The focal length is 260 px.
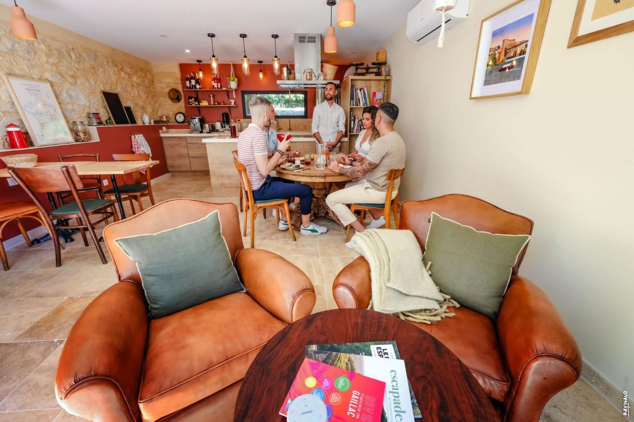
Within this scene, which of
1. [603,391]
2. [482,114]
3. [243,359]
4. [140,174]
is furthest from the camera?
[140,174]

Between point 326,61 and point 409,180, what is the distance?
156 inches

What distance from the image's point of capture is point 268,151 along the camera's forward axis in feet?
9.61

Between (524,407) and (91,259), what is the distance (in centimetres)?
330

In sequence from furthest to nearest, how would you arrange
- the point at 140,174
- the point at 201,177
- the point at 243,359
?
the point at 201,177 > the point at 140,174 > the point at 243,359

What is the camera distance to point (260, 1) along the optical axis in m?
2.96

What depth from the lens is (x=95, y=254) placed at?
258 centimetres

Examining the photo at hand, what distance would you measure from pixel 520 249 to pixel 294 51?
17.7ft

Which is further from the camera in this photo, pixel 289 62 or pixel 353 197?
pixel 289 62

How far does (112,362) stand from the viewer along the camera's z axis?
0.78 metres

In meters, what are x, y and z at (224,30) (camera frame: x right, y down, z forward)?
(-1.41, -2.78, 3.94)

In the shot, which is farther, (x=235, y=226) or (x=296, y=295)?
(x=235, y=226)

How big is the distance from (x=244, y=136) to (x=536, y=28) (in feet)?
7.21

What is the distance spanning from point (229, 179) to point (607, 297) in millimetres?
4384

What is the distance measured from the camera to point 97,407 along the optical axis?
74 cm

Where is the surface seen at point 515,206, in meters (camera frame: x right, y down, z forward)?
(1.35, -0.03, 1.73)

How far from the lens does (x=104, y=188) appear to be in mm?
4051

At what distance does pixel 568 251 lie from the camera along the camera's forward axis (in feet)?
4.53

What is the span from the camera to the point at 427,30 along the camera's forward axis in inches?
104

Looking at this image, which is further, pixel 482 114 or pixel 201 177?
pixel 201 177

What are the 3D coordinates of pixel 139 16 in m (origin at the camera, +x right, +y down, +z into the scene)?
(-2.32, -2.54, 3.35)

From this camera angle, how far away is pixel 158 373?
872 mm

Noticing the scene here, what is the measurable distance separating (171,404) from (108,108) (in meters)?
5.34
